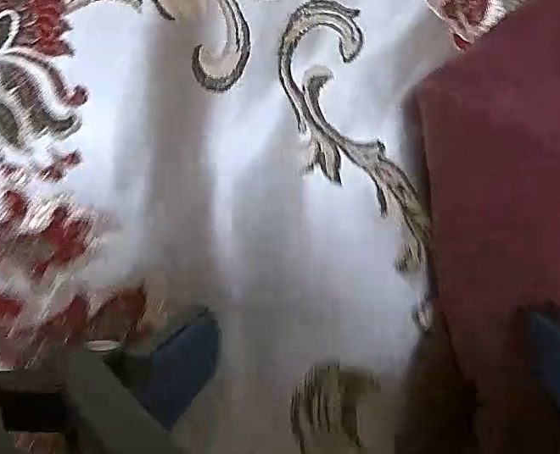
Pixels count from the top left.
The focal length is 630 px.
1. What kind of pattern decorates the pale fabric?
It has curling, leafy scrolls along with red floral-looking motifs.
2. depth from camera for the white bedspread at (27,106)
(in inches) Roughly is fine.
7 in
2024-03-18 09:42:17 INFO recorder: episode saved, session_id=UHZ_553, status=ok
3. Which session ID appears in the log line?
The session ID in the log line is UHZ_553.
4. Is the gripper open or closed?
It is open.
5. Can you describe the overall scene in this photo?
A gripper with blue-tipped fingers is held over a pale fabric decorated with scrolls and red motifs. A plain maroon piece of material lies along the right side. Parts of the picture are blurry, and soft shadows fall across the fabric.
